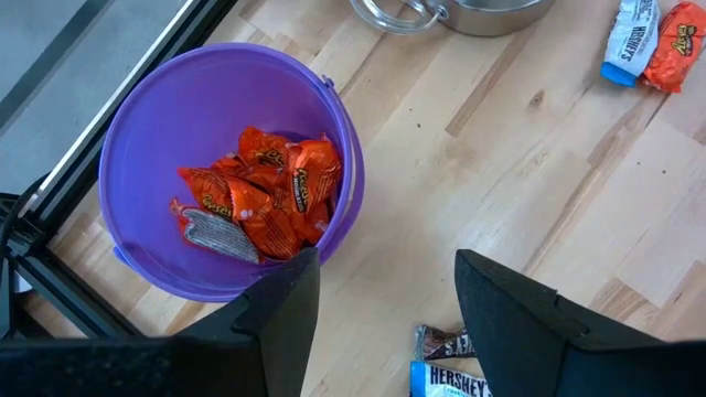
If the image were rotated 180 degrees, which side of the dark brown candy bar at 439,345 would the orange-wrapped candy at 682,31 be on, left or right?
left
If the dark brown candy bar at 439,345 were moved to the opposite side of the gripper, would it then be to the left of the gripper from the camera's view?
yes
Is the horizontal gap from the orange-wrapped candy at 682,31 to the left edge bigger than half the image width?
yes
